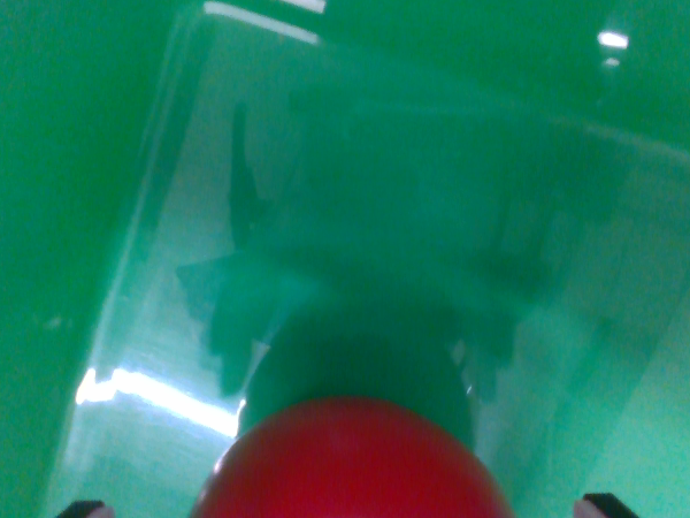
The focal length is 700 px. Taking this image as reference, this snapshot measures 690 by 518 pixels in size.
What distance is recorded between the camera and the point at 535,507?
19.6cm

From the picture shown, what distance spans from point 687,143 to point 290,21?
0.102 metres

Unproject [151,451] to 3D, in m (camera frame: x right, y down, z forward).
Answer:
(-0.054, 0.053, 0.196)

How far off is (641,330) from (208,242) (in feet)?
0.381

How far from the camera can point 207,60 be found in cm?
17.7

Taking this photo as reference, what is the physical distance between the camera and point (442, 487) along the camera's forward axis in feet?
0.449

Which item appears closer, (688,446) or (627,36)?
(627,36)

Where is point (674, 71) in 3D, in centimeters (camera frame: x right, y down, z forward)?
(7.6, -4.3, 16.3)

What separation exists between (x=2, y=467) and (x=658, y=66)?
183mm

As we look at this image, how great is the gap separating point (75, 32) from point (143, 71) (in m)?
0.030

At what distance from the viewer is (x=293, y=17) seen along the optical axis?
17.3cm

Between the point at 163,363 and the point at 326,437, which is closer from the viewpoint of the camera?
the point at 326,437

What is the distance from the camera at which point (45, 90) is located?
0.138 m

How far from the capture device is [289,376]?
191mm

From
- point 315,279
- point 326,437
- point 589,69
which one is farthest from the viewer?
point 315,279

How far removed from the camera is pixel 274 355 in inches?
7.49

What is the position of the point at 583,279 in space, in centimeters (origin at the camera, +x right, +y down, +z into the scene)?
(6.2, 0.5, 18.4)

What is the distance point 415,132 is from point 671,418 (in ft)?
0.338

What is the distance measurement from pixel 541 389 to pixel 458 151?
0.068 metres

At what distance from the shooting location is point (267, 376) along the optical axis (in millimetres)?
191

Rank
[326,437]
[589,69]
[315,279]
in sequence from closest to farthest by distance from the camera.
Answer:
1. [326,437]
2. [589,69]
3. [315,279]

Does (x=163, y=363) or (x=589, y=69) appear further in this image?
(x=163, y=363)

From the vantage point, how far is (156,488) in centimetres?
19.8
